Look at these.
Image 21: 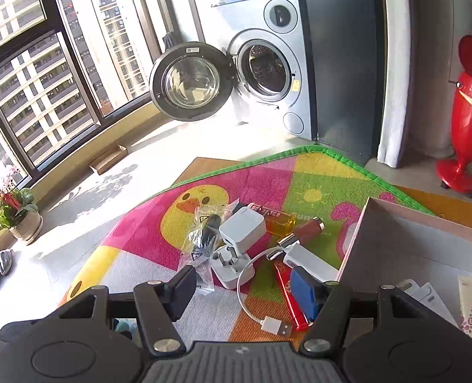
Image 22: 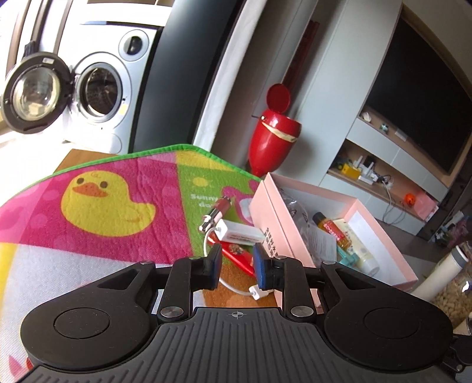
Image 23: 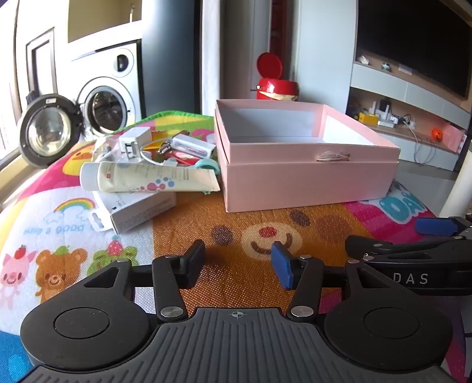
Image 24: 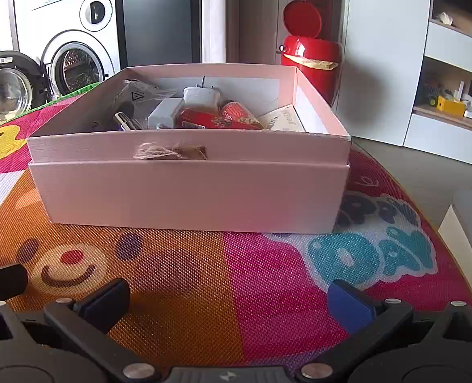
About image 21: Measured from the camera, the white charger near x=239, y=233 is 262 millimetres away.
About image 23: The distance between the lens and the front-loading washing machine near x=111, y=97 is 1174 millimetres.
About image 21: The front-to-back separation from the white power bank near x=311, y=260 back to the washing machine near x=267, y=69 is 1105 millimetres.
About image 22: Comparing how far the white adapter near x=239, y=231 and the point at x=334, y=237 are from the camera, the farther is the point at x=334, y=237.
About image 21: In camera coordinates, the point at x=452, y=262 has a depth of 196 millimetres.
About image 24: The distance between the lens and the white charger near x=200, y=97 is 288 millimetres.
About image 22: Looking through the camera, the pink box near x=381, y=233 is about 298 millimetres away.
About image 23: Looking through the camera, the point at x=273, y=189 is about 199 millimetres away.
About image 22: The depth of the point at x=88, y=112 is 1088 millimetres.
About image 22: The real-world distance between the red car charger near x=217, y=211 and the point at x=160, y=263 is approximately 98 millimetres.
